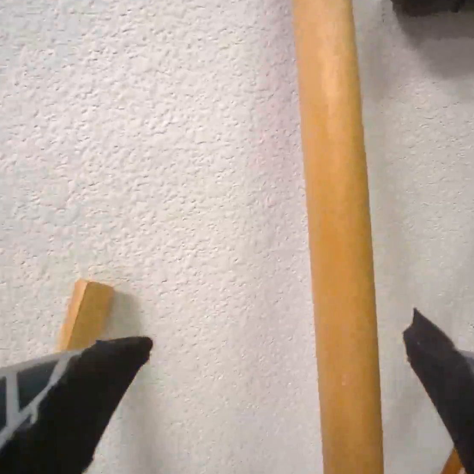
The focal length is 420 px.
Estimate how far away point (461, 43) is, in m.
0.28
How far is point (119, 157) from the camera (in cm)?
25.4
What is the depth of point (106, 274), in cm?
27.2
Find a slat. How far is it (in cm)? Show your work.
Position in the image: (331, 172)
Opposite edges: (308, 242), (371, 238)
Size in pixels = sqrt((371 - 308)^2 + (242 - 238)^2) = 63 px
Real size: about 2.9 cm
Depth = focal length * real size / size in pixels = 420 * 2.9 / 63 = 19.3 cm
